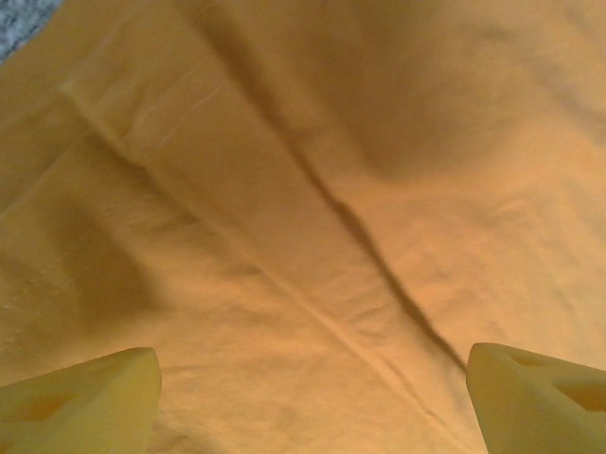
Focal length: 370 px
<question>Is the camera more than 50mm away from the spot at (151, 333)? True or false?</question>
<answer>True.</answer>
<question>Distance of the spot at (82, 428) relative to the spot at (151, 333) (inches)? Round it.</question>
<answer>2in.</answer>
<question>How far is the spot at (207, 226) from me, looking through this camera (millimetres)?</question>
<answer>115mm.</answer>
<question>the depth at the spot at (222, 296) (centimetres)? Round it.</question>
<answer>12cm.</answer>
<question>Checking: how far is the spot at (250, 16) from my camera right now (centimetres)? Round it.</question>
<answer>11cm.</answer>
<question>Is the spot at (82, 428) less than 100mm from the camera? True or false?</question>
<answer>True.</answer>
